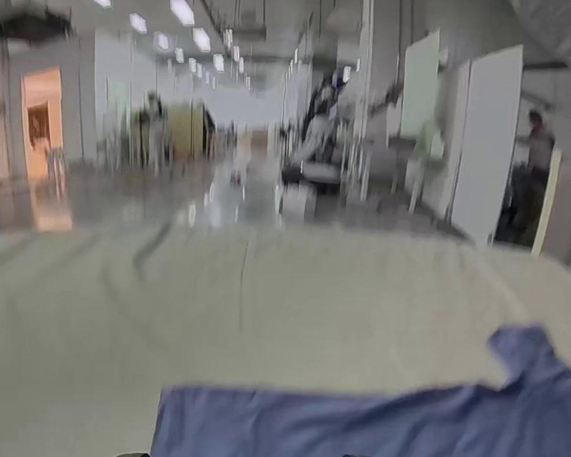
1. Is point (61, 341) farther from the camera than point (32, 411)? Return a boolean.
True
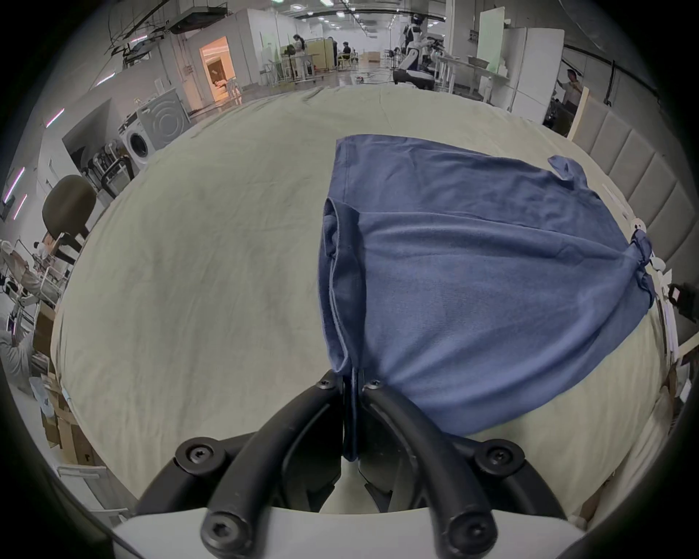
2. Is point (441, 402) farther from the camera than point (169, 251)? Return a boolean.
False
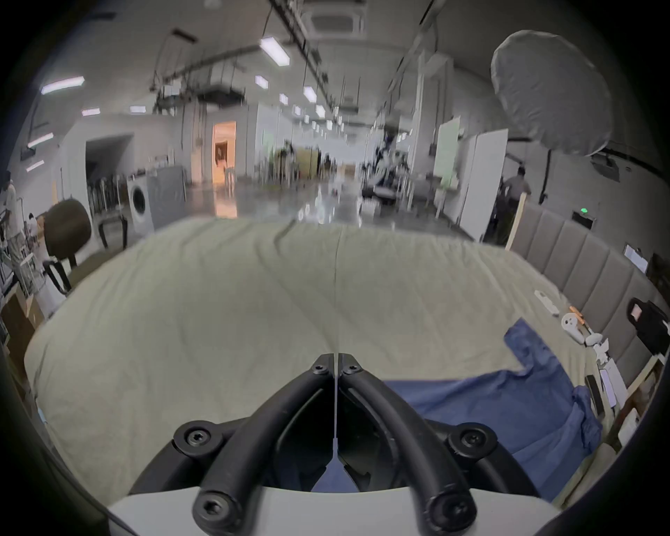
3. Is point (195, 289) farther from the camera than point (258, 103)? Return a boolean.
False
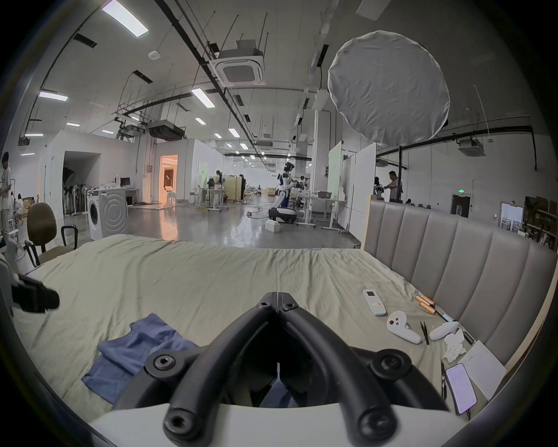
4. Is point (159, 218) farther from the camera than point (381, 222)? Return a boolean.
True
